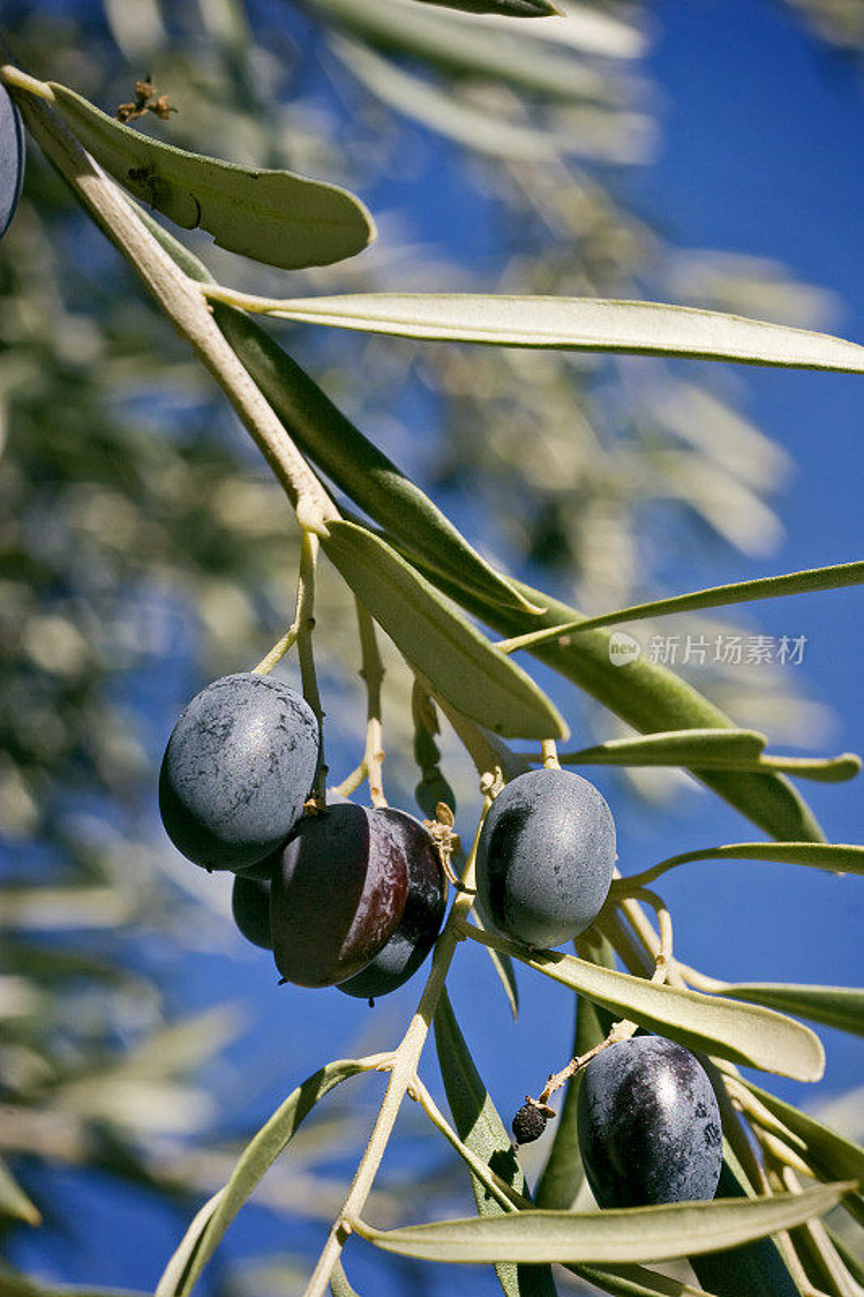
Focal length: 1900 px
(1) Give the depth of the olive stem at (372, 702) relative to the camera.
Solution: 23.4 cm
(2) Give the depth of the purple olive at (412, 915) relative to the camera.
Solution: 21.7 cm
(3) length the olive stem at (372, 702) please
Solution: 2.5 cm
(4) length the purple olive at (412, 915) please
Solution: 1.9 cm
